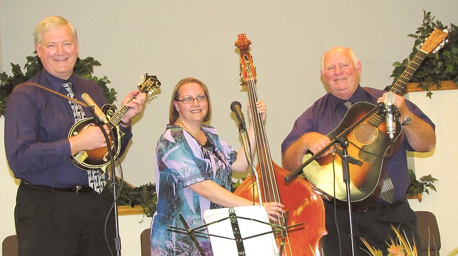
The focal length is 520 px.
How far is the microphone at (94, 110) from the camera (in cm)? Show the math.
Edges: (83, 93), (106, 123)
True size across the view ≈ 18.2 cm
Size in the image = √((106 − 83)² + (123 − 93)²) = 38 px
Distance = focal length × true size ÷ size in the image = 520 × 18.2 ÷ 38 = 249.1 cm
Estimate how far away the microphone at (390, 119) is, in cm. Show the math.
Edges: (385, 92), (393, 140)
True size across the view ≈ 23.6 cm
Size in the image = √((393 − 385)² + (140 − 92)²) = 49 px
Distance = focal length × true size ÷ size in the image = 520 × 23.6 ÷ 49 = 250.4 cm
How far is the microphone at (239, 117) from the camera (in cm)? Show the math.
Edges: (233, 101), (245, 131)
True size across the view ≈ 16.2 cm
Size in the image = √((245 − 233)² + (131 − 101)²) = 32 px
Distance = focal length × true size ÷ size in the image = 520 × 16.2 ÷ 32 = 263.2 cm
